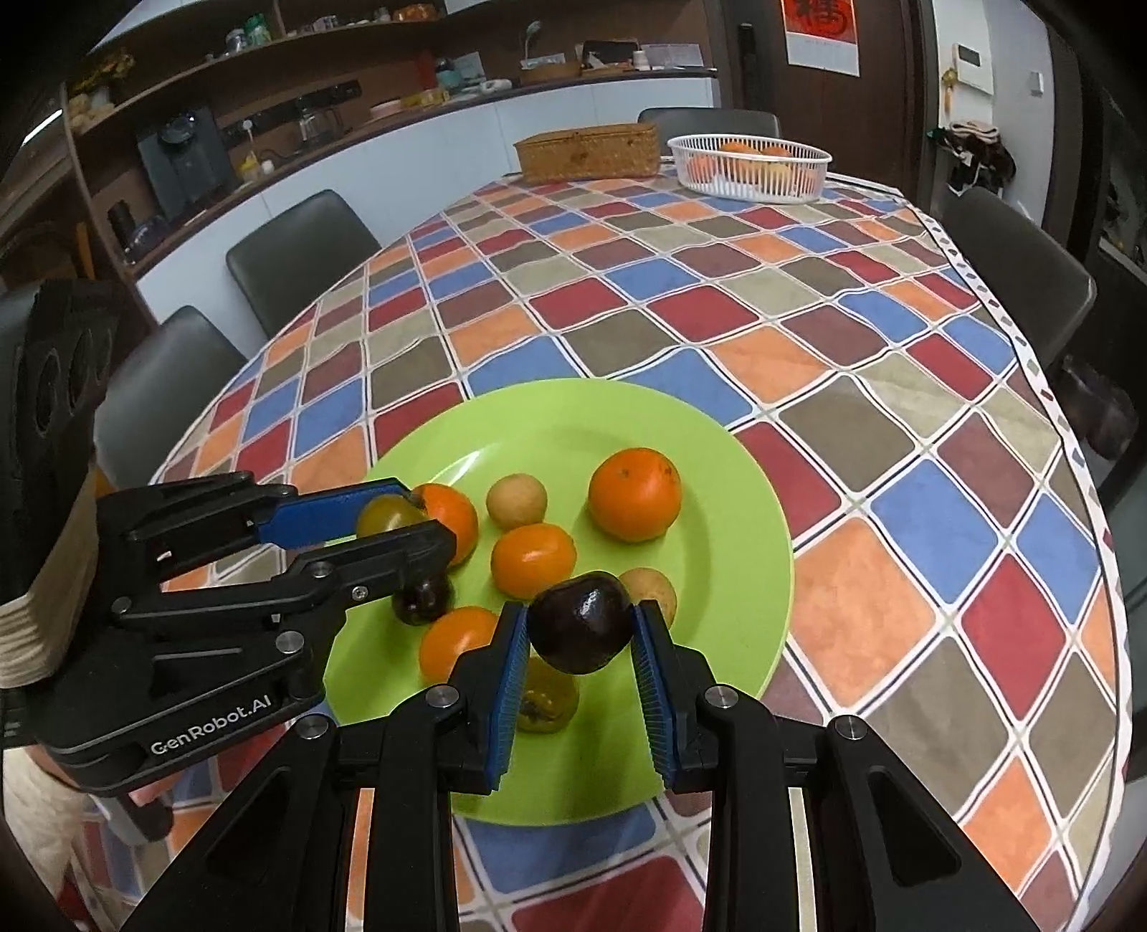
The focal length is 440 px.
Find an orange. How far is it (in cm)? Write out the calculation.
Position in the image: (635, 490)
Edge pixels: (588, 495), (682, 495)
Size in the image = 682 - 588 = 94 px
Real size ~ 3.9 cm
Distance = focal length * real size / size in the image = 440 * 3.9 / 94 = 18.3 cm
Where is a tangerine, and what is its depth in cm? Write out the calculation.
Position in the image: (448, 506)
Edge pixels: (436, 483), (470, 553)
Size in the image = sqrt((470 - 436)**2 + (553 - 483)**2) = 78 px
Real size ~ 3.5 cm
Distance = focal length * real size / size in the image = 440 * 3.5 / 78 = 19.7 cm
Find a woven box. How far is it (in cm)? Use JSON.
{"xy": [623, 150], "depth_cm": 59.0}
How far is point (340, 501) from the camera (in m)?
0.14
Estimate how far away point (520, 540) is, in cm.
17.2
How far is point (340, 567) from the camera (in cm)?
10.9
